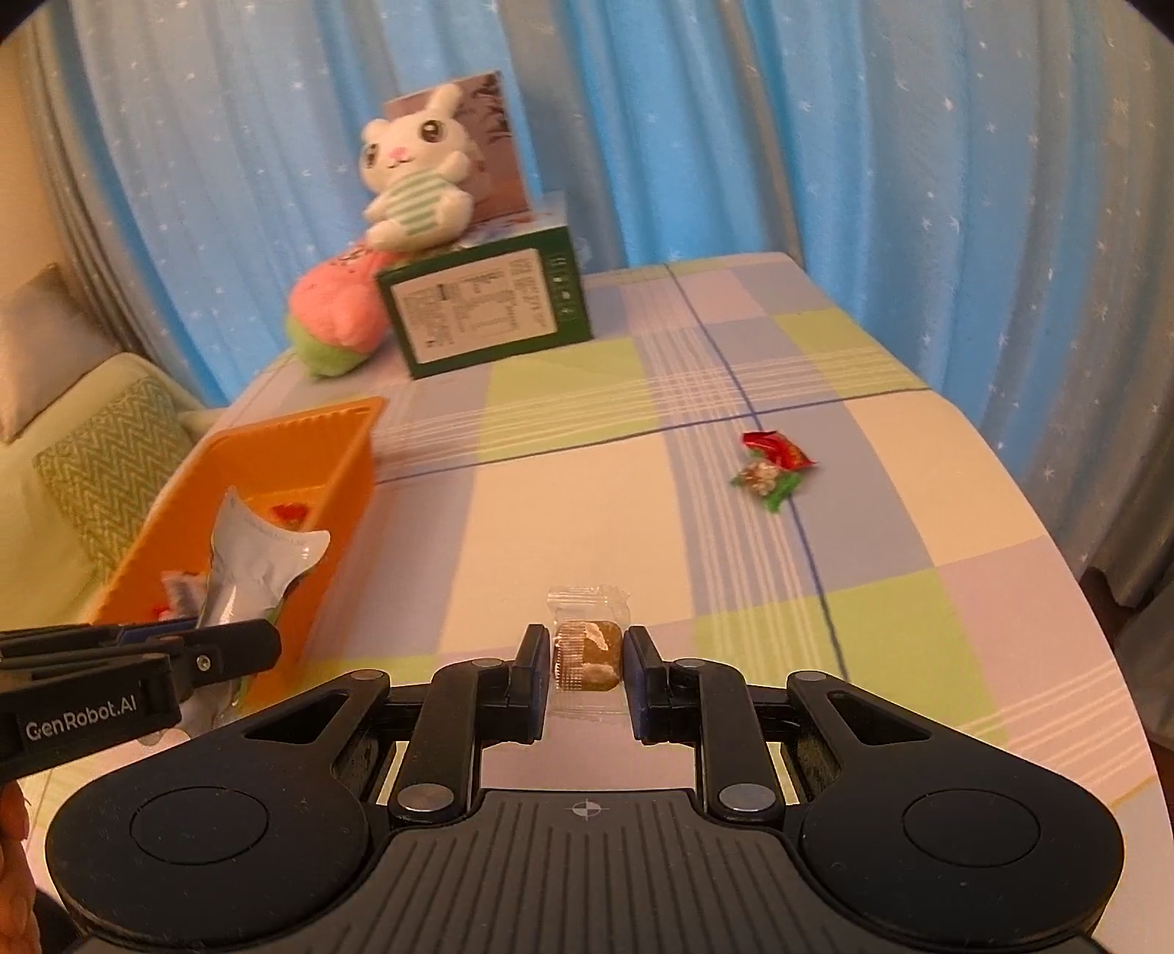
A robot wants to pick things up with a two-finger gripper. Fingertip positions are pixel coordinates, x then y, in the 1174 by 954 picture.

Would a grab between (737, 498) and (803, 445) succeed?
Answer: Yes

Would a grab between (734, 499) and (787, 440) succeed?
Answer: Yes

